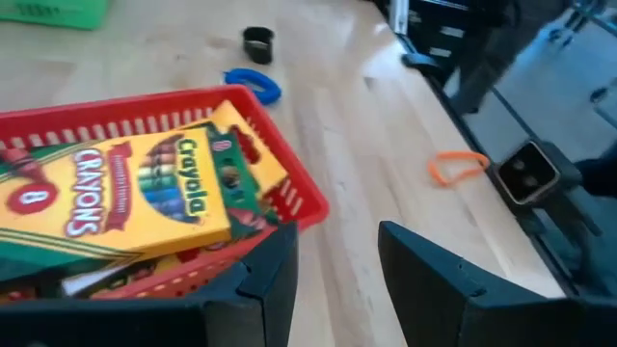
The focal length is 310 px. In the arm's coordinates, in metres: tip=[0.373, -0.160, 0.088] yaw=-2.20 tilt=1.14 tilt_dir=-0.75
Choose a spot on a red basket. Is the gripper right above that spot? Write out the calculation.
Red basket: at (288, 197)
Going straight down, the gripper lands at: (287, 321)
Offset right in the image ≈ -0.011 m
Offset up in the image ≈ 0.054 m
Image right, in the arm's axes = (cos(yaw), sin(yaw)) = (cos(-2.20), sin(-2.20)) = (-0.589, -0.808)
Image up, in the arm's axes = (-sin(yaw), cos(yaw)) = (0.808, -0.589)
Move = offset right × image right + offset up × image up = -0.011 × (-0.589, -0.808) + 0.054 × (0.808, -0.589) = (0.050, -0.023) m
New position = tip + move = (0.373, -0.160) + (0.050, -0.023) = (0.423, -0.183) m
Length of the move = √(0.050² + (-0.023)²) = 0.055 m
Lined up (within 0.02 m)? 0.055 ≥ 0.02, so no
